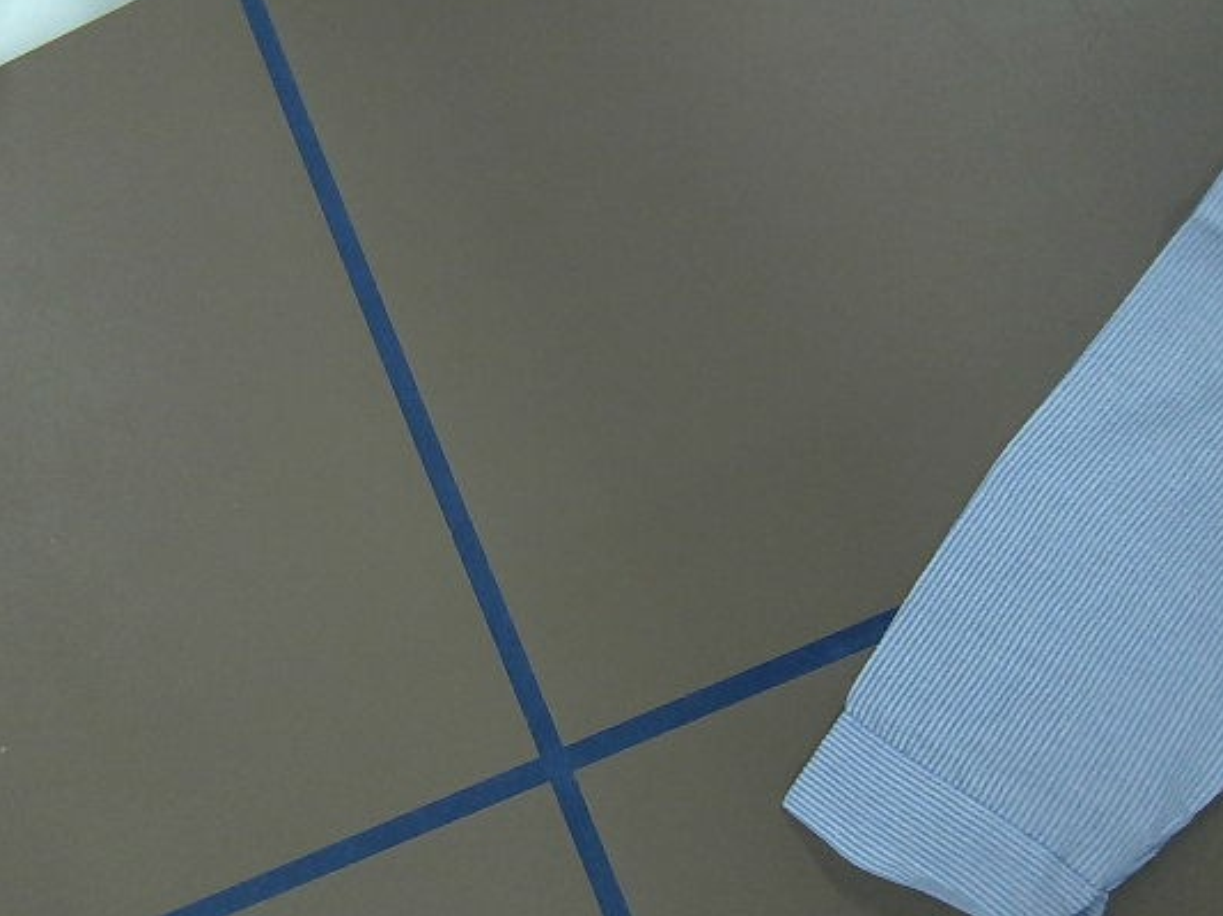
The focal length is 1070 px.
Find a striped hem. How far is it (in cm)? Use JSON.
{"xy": [870, 800], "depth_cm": 39.8}
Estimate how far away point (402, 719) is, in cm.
43.5
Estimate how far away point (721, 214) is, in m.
0.45
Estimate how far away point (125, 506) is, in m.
0.47
